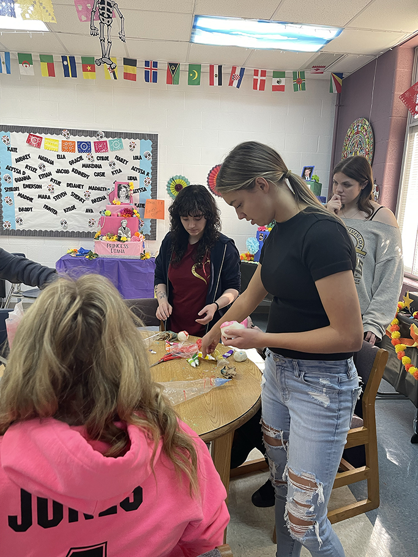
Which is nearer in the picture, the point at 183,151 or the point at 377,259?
the point at 377,259

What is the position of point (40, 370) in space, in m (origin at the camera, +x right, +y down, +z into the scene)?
(-0.27, 0.15, 0.63)

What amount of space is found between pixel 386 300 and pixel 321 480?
109cm

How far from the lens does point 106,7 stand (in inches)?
105

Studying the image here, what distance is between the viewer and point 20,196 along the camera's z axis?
15.3ft

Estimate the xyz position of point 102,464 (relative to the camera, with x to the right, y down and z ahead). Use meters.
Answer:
(-0.15, 0.27, 0.56)

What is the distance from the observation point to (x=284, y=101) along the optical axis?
15.6 feet

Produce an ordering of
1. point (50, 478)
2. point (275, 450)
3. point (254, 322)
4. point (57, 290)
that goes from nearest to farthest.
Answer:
point (50, 478), point (57, 290), point (275, 450), point (254, 322)

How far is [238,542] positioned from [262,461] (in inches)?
18.2

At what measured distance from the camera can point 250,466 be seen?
201 centimetres

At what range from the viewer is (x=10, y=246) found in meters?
4.71

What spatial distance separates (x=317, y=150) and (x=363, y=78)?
0.93m

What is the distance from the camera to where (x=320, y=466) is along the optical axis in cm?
111

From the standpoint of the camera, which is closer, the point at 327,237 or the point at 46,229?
the point at 327,237

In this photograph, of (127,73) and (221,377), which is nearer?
(221,377)

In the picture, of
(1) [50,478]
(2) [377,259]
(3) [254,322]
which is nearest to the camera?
(1) [50,478]

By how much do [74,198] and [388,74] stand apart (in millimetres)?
3586

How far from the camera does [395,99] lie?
361 cm

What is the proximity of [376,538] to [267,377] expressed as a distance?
983 mm

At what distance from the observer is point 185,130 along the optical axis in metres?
4.70

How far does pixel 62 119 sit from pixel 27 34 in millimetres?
964

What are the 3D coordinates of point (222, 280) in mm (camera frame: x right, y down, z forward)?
(72, 12, 2111)

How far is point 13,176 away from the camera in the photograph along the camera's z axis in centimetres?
462
